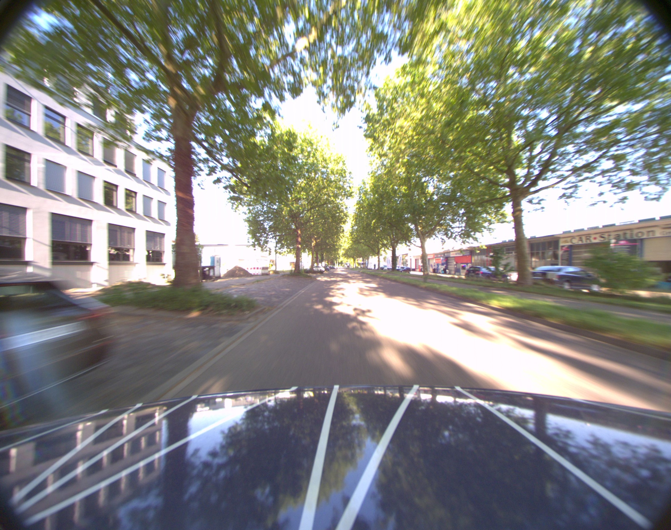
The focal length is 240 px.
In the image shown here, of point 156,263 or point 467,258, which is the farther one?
point 467,258

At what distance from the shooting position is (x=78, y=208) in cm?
1627

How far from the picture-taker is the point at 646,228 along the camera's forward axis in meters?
18.9

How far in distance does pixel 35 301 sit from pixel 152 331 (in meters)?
3.44

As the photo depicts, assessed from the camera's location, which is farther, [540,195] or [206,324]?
[540,195]

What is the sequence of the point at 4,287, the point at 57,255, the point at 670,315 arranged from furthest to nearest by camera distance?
the point at 57,255 > the point at 670,315 > the point at 4,287

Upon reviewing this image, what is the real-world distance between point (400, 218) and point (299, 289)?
19002mm

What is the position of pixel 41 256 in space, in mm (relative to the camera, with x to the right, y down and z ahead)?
(-17840, -705, 14242)

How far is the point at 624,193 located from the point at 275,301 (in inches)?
791

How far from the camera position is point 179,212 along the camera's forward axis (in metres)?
7.04

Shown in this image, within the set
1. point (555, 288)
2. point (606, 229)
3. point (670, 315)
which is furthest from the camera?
point (606, 229)

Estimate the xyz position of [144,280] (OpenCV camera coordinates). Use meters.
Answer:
(-17.76, 1.15, 21.74)

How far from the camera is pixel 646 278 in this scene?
8.48 meters

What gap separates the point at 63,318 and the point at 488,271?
72.4ft

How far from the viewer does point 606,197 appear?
13329 millimetres

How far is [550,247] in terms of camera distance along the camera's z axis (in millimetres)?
28940

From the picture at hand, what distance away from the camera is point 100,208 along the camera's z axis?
17791mm

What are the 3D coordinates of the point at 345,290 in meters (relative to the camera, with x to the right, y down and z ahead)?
(0.50, 1.24, 12.92)

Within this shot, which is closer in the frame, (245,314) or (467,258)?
(245,314)

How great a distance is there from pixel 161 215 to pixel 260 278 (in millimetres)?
11903

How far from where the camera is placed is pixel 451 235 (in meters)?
32.7

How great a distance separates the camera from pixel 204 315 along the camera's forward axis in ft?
21.1

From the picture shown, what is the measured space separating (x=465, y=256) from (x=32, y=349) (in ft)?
170
